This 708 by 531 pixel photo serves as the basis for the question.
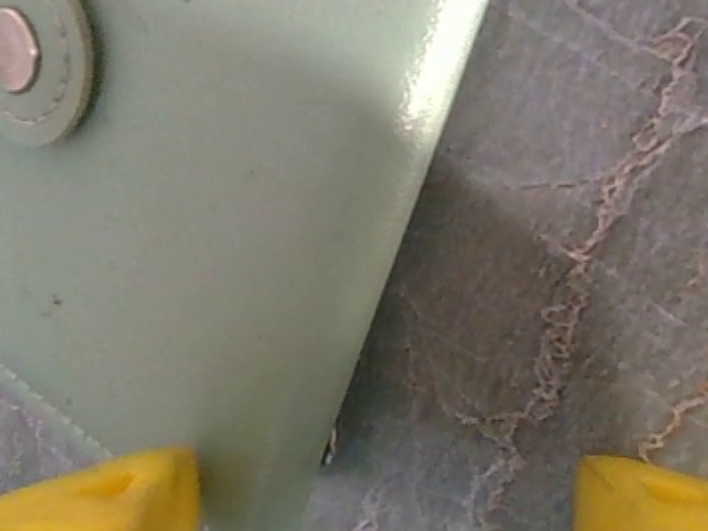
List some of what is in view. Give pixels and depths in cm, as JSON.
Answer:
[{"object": "pale green wallet", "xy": [221, 22], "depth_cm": 8.4}]

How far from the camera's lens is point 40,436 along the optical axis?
0.14 m

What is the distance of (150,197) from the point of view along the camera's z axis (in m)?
0.10

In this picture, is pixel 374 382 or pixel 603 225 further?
pixel 374 382

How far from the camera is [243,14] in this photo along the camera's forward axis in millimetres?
82

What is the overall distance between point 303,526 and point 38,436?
0.179 ft

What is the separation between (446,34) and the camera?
0.246 ft

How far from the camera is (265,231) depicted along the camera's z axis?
88mm

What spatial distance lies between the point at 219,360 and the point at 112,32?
4.1 cm

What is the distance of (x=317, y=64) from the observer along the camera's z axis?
0.08 metres

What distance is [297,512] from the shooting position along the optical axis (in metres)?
0.11

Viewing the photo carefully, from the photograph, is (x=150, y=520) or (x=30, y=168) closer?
(x=150, y=520)

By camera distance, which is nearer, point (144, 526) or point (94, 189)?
point (144, 526)

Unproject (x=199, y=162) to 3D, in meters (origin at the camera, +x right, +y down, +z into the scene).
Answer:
(-0.018, -0.012, 0.090)

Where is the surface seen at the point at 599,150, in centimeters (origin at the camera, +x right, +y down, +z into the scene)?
(2.6, -1.2, 8.1)

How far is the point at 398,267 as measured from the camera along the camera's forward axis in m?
0.10
